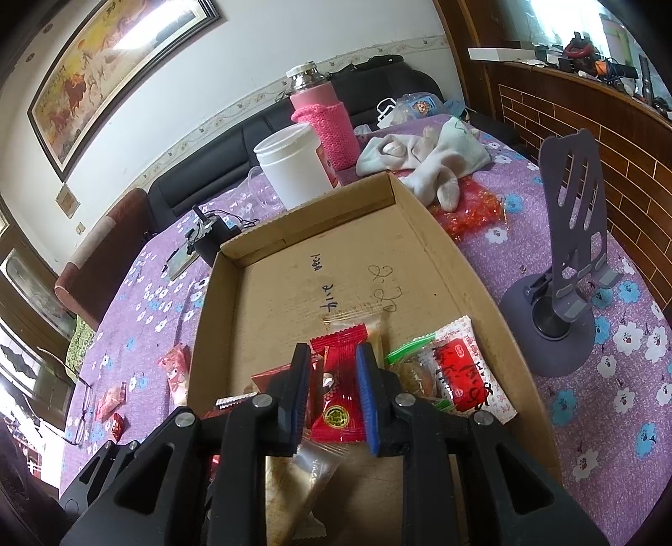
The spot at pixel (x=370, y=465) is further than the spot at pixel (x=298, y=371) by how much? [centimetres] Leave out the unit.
2.5
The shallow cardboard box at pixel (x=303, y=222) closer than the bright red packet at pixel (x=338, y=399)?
No
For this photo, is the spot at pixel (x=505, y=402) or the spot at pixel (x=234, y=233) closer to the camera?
spot at pixel (x=505, y=402)
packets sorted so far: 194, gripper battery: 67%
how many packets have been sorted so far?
194 packets have been sorted so far.
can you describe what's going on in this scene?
a black two-fingered gripper is reaching over an open cardboard box with several packaged snacks inside. the box sits on a cloth-covered table along with a tumbler, a white tub, gloves and a grey stand. there's a dark sofa, a framed picture on the wall and a brick-patterned counter in the background.
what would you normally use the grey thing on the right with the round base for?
holding up a phone or tablet
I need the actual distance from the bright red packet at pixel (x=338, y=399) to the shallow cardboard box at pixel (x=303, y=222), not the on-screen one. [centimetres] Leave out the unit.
18.9
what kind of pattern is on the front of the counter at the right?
a brick pattern with light lines
